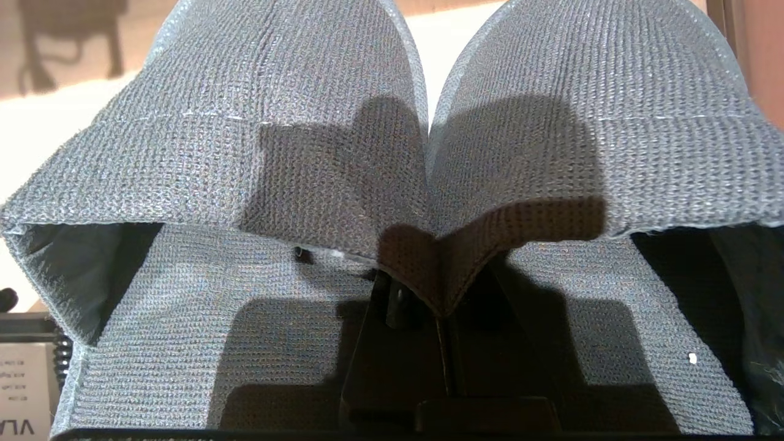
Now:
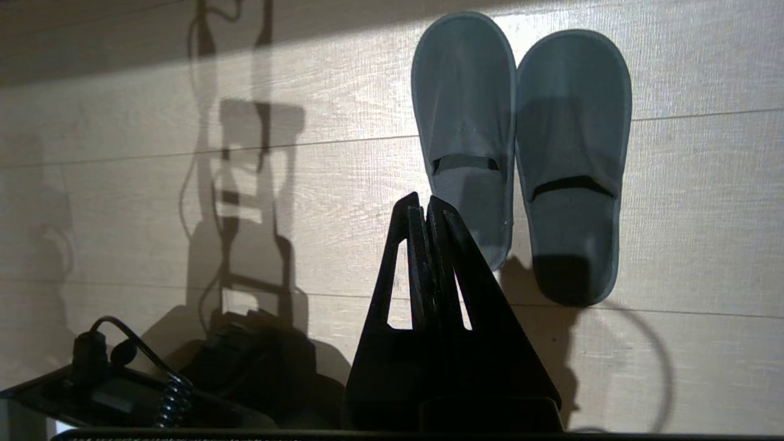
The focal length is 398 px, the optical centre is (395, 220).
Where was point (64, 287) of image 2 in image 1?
out of view
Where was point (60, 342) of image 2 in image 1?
out of view
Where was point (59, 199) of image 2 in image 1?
out of view
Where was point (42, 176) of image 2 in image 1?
out of view
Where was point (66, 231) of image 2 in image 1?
out of view
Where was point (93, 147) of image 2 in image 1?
out of view
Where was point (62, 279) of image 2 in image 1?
out of view
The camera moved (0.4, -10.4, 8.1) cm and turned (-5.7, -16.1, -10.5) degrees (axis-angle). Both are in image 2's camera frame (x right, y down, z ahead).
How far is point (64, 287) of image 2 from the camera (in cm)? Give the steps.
Match in image 1: out of view, so can't triangulate
Depth ≈ 66.9 cm
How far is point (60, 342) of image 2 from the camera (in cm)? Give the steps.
Match in image 1: out of view, so can't triangulate
Depth ≈ 69.3 cm
